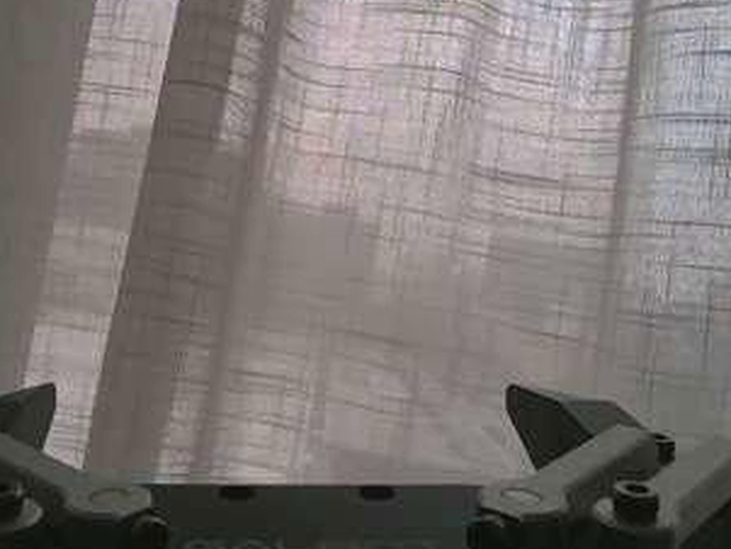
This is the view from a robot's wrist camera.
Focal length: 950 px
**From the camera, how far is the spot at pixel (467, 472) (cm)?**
45.6 cm

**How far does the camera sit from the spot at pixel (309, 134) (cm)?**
46.9 cm

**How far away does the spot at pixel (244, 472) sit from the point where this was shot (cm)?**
46.1 cm

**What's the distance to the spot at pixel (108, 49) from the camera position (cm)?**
46.9 cm

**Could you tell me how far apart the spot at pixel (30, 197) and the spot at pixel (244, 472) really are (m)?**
0.170 m

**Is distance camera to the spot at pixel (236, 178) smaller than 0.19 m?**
no

